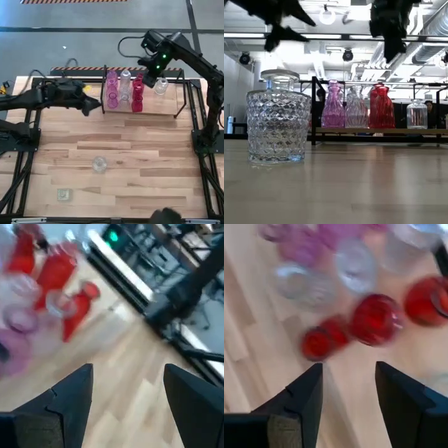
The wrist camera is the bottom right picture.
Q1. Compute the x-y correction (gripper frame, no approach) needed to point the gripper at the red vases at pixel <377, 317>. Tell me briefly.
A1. Correction is 0.032 m right and 0.007 m up.

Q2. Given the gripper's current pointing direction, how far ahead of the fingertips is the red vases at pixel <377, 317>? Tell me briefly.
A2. 0.080 m ahead.

